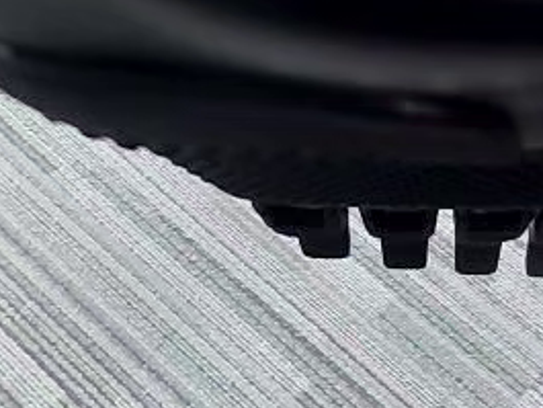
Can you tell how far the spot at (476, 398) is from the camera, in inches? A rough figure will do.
around 20 in
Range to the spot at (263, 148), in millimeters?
around 62 mm
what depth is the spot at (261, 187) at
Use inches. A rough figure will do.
around 3 in
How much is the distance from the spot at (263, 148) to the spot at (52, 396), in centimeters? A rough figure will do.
around 56 cm
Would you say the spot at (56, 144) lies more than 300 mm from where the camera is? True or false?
true
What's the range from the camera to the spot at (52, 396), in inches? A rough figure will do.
around 22 in
